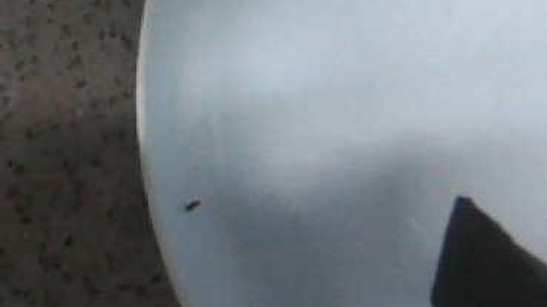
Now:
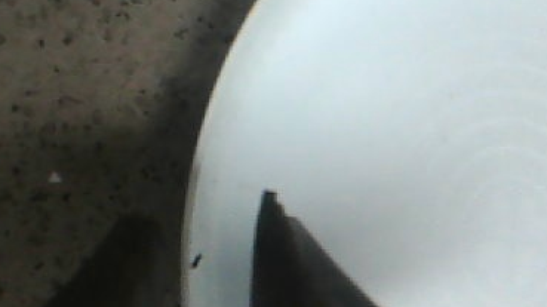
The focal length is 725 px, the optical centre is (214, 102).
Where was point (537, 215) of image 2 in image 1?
out of view
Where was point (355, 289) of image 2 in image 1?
on the gripper
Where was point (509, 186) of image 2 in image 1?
out of view
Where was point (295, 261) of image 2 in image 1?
on the gripper
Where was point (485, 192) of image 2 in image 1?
out of view
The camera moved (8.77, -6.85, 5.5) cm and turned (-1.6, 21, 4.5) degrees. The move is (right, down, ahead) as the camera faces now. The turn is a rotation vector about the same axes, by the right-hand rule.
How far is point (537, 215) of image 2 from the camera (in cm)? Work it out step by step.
Same point in image 1: out of view, so can't triangulate
Depth ≈ 18.1 cm
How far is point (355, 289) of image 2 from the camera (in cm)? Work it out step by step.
Same point in image 1: it moves with the camera, so can't triangulate
Depth ≈ 10.0 cm
